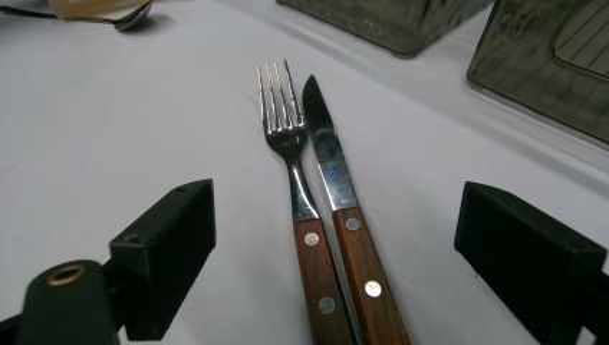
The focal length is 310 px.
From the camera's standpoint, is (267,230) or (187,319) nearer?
(187,319)

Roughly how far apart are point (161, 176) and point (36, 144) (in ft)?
0.306

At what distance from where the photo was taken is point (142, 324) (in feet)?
0.209

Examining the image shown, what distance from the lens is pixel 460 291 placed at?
119mm

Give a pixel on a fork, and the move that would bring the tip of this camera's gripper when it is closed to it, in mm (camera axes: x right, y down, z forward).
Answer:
[286, 132], offset (-19, -29, 64)

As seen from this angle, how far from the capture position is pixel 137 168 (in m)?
0.171

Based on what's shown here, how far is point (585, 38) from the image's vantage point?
138 mm

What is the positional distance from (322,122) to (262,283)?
3.64 inches

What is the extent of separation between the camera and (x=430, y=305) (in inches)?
4.60

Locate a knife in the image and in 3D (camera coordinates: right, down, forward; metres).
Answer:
(325,151), at (0.011, -0.011, 0.162)

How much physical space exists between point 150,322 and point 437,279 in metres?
0.103

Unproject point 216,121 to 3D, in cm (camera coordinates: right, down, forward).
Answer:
(-5.4, -3.1, 19.0)

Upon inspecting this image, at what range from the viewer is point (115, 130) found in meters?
0.192

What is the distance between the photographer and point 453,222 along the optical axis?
13.7 cm

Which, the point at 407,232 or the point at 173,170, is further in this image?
the point at 173,170

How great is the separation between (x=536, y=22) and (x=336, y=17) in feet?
0.433

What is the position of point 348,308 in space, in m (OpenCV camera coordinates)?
(0.017, 0.052, 0.119)

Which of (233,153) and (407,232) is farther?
(233,153)

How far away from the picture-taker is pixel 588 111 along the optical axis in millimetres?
154
